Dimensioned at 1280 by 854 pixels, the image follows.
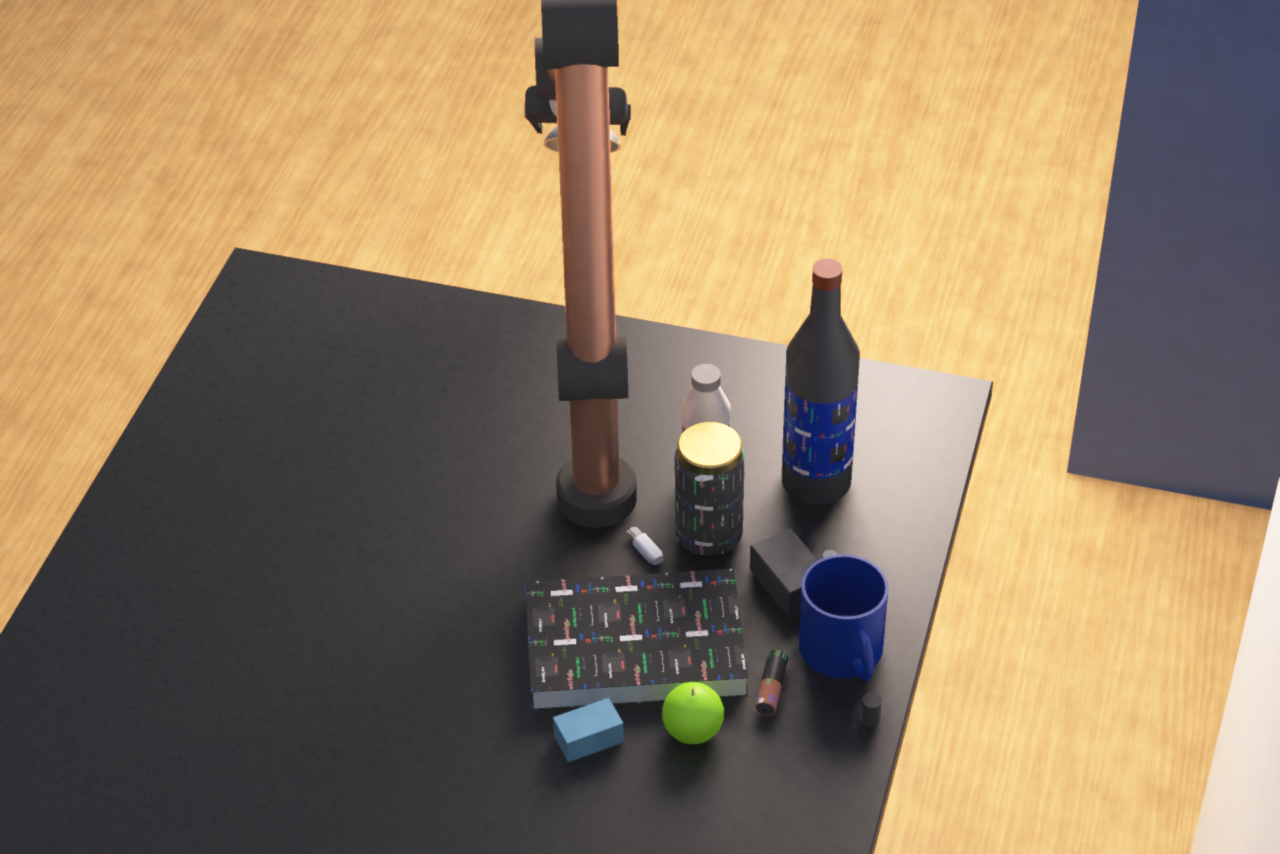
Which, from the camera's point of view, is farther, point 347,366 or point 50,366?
point 50,366

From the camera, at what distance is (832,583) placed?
2522mm

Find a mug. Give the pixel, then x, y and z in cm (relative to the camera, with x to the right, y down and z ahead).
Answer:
(843, 616), at (20.8, 19.4, 255.2)

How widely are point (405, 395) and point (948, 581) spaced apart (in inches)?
46.41

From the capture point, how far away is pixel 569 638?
250.3 centimetres

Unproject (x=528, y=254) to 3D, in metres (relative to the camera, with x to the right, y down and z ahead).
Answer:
(-0.190, -0.293, 4.242)

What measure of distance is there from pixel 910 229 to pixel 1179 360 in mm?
758

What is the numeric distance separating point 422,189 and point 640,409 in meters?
1.68

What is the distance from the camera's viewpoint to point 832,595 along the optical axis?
253.5 centimetres

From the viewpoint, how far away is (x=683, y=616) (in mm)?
2522

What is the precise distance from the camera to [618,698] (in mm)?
2474

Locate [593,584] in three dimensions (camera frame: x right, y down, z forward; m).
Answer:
(-0.048, 0.161, 2.555)

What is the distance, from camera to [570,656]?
2.49m

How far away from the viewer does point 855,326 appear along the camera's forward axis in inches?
161.46

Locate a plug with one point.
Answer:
(645,546)

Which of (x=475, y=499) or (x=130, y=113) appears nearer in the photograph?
(x=475, y=499)

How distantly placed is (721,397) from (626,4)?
230.5 cm

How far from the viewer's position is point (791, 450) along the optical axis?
2.63 meters

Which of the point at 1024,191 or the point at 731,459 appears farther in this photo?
the point at 1024,191
